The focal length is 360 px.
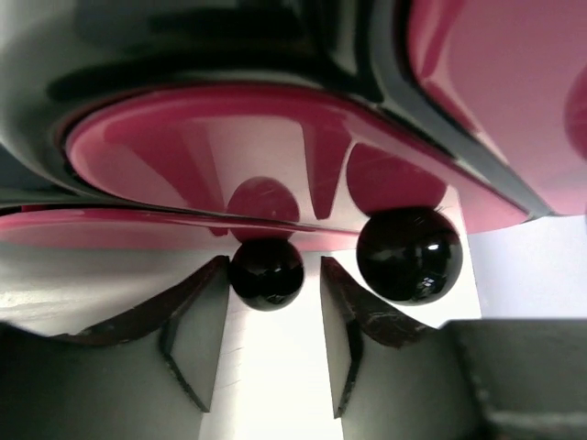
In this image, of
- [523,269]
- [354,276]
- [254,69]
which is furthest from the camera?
[523,269]

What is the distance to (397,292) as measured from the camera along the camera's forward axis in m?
0.113

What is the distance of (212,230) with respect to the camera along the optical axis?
0.120m

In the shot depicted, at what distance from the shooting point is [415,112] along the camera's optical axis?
58 millimetres

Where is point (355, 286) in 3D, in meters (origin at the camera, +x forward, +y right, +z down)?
(0.106, 0.020, 0.018)

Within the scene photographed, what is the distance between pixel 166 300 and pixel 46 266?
53 mm

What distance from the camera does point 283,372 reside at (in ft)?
0.631

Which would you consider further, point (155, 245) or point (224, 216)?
point (155, 245)

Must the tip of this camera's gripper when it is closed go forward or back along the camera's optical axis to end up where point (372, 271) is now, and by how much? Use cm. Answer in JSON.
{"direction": "back", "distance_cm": 3.4}

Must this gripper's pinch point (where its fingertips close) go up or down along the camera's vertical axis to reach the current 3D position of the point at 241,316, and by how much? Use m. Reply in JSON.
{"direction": "down", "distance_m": 0.029}

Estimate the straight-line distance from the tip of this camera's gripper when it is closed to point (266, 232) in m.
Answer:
0.022

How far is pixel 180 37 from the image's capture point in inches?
1.56

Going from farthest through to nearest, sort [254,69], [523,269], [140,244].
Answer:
[523,269] > [140,244] > [254,69]

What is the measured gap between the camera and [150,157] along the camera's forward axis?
2.52 inches

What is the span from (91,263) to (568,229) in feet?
1.781

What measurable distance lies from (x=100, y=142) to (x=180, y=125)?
1.4 centimetres

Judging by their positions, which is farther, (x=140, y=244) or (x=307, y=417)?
(x=307, y=417)

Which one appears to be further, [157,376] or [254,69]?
[157,376]

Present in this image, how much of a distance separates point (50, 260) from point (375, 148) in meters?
0.112

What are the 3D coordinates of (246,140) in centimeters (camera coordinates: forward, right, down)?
(6.2, -0.7, -1.4)

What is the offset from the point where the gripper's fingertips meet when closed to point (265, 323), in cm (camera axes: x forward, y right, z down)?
(4.0, -0.6, 3.6)

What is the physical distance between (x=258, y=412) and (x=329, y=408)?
0.060 metres

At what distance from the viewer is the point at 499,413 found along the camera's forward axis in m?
0.030

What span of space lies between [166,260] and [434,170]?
113mm

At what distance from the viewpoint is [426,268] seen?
0.350 feet

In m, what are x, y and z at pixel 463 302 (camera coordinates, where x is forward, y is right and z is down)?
(0.432, 0.214, 0.096)

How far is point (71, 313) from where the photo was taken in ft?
0.402
